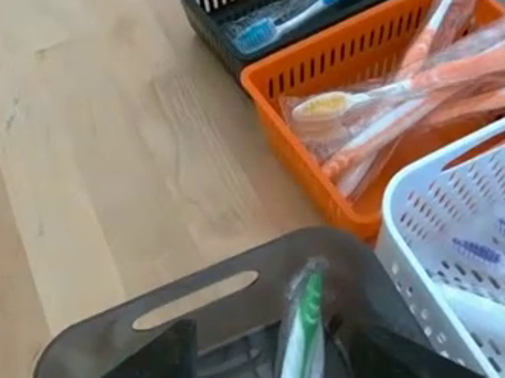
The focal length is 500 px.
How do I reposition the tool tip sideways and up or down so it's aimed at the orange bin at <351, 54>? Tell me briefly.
Adjust 65 millimetres right and 64 millimetres up.

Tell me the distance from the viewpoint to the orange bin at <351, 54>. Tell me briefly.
It's 292 millimetres away.

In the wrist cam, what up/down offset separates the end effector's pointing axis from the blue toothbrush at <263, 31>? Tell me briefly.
I'd say 79 millimetres up.

